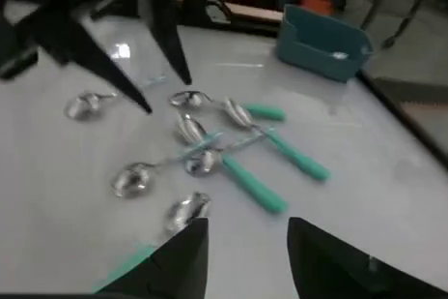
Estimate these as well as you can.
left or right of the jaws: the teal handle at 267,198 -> Right.
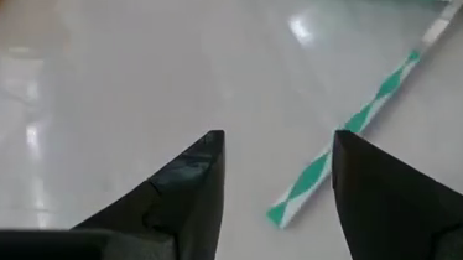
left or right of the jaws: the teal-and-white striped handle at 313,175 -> Right.
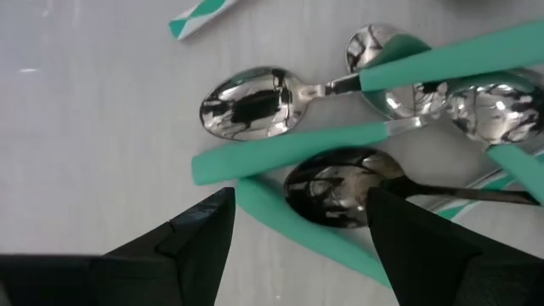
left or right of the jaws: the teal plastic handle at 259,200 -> Left.
